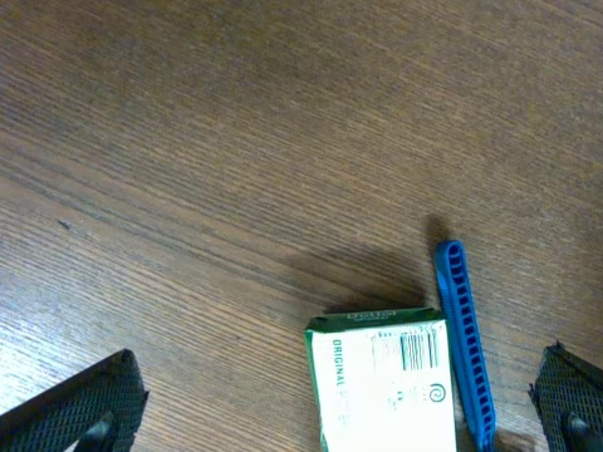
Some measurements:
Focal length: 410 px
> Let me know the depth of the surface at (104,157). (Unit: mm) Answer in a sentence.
From the lens, the surface at (104,157) is about 192 mm away.
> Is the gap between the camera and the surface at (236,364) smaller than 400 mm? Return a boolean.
true
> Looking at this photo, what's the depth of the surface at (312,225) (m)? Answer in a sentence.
Seen from the camera, the surface at (312,225) lies at a depth of 0.183 m.
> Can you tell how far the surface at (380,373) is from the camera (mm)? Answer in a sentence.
Relative to the camera, the surface at (380,373) sits at a depth of 152 mm.
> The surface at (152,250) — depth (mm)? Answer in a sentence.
The estimated depth of the surface at (152,250) from the camera is 191 mm.
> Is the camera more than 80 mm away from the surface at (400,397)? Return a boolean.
true
